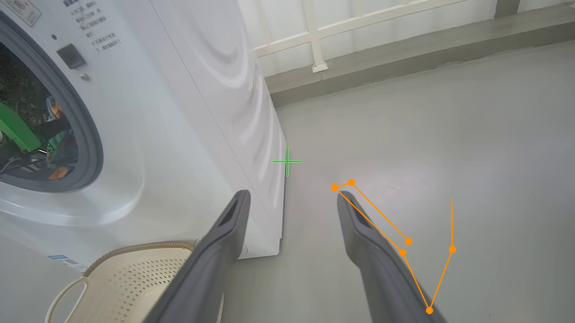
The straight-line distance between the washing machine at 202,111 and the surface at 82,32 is 5.1 inches.
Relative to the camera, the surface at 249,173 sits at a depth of 15.9 inches.
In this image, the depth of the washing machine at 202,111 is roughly 11.3 inches.
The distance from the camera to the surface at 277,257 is 19.9 inches.
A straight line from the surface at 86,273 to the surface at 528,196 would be 36.4 inches long.
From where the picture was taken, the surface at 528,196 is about 16.9 inches away.
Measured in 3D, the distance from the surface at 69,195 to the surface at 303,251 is 18.5 inches.
